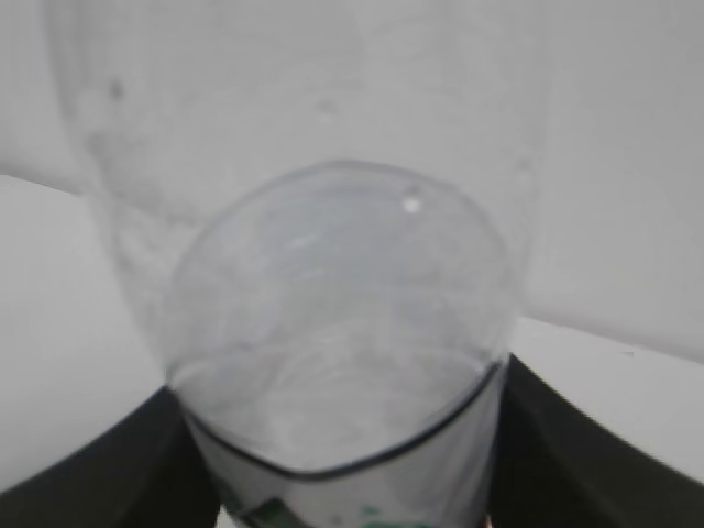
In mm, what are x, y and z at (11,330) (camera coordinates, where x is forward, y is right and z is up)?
(426, -269, -68)

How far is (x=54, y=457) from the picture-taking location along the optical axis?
0.325 metres

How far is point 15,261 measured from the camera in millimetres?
514

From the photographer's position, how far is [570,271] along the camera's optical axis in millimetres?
442

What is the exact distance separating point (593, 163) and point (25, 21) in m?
0.540

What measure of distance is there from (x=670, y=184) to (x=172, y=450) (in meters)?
0.402

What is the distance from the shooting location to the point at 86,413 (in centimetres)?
35.7

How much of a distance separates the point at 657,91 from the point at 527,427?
0.353 m

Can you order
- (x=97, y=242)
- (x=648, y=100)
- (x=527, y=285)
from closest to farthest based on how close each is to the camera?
1. (x=648, y=100)
2. (x=527, y=285)
3. (x=97, y=242)

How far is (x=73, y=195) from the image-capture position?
25.55 inches

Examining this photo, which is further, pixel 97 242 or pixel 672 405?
pixel 97 242

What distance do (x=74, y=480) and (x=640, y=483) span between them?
0.231 feet

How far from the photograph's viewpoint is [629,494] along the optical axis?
0.209 ft

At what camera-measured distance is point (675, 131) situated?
0.368m

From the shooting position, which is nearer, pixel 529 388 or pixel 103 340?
pixel 529 388

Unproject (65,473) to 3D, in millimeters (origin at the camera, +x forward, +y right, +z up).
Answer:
(70, -37, -30)

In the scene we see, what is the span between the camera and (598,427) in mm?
82
